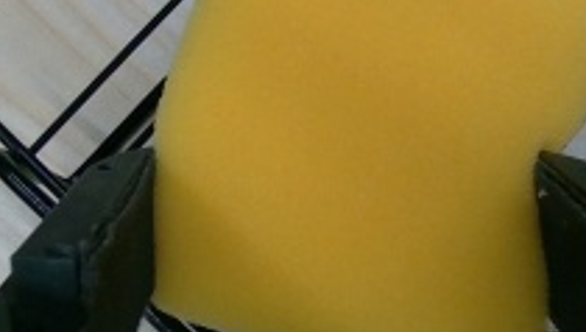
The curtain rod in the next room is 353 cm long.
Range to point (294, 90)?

96mm

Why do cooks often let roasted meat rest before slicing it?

Resting helps the meat keep more of its juices when it is cut.

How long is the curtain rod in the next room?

The curtain rod is 353 cm long.

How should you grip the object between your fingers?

Squeeze it gently, since it looks soft and will compress under pressure.

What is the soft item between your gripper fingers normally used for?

It looks like a sponge, which is normally used for wiping and scrubbing things clean.

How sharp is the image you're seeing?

Slightly blurry and soft.

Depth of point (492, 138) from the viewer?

95mm

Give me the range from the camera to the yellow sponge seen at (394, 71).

96mm

